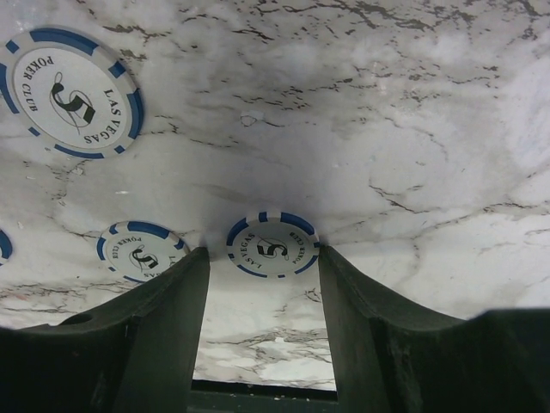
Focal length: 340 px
Between the point at (340, 101) and the point at (155, 372), the one that comes first in depth is the point at (155, 372).
Comparing the point at (395, 151) and the point at (406, 330), the smaller distance from the camera belongs to the point at (406, 330).
A string stretched from the point at (406, 330) to the point at (137, 60) would measure 9.5 cm.
The point at (357, 95) is at a depth of 10.2 cm.
Measured from the camera, the point at (421, 149) is 11.4 cm away.
Straight-line distance, the point at (340, 101) to the point at (357, 95): 0.5 cm.
The range from the camera to the point at (137, 60) is 9.5 cm.
